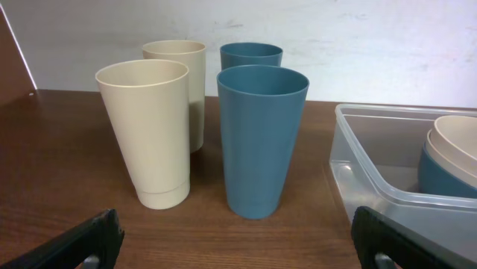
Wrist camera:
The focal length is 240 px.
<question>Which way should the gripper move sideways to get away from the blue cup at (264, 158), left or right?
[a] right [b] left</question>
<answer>b</answer>
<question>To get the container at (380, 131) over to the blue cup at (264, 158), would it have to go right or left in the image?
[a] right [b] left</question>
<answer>b</answer>
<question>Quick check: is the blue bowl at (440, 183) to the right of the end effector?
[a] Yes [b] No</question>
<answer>a</answer>
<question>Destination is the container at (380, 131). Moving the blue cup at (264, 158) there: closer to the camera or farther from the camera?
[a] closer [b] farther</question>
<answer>b</answer>
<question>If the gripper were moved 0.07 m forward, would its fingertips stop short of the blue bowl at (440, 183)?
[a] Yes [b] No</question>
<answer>a</answer>
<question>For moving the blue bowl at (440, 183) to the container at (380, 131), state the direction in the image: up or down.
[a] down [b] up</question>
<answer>b</answer>
